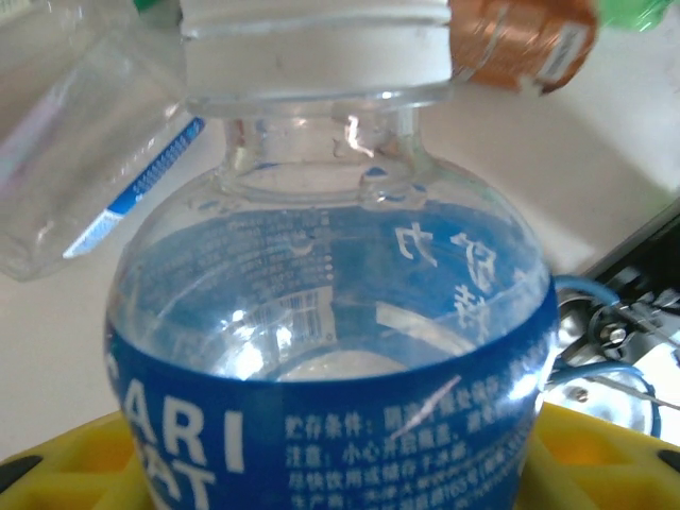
Check if the surface at (571, 62) is closer to camera than the surface at (243, 425). (Y/N)
Answer: N.
Quick sanity check: the surface at (617, 480) more than 10 cm out from the camera? (Y/N)
Answer: N.
What depth would a depth sensor at the camera report for the surface at (591, 147) (cm)?
Answer: 29.5 cm.
How far does the surface at (522, 162) lie from the point of view of this shot (cm)?
Answer: 28.3 cm.
What's the distance to the surface at (567, 376) from the camera position (cm)?
Answer: 29.0 cm.
Give the depth of the surface at (565, 261) relative to the camera. (in cm)
Answer: 29.8 cm.
